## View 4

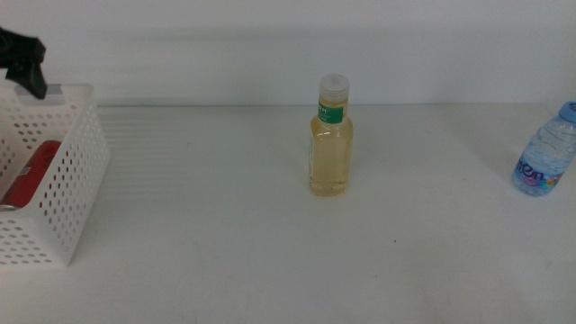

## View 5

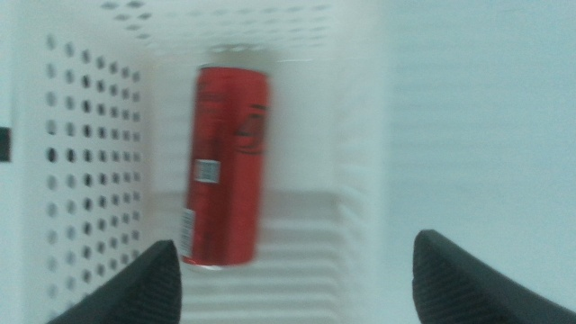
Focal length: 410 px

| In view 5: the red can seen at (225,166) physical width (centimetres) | 4.9 |
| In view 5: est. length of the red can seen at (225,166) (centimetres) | 12.7 |
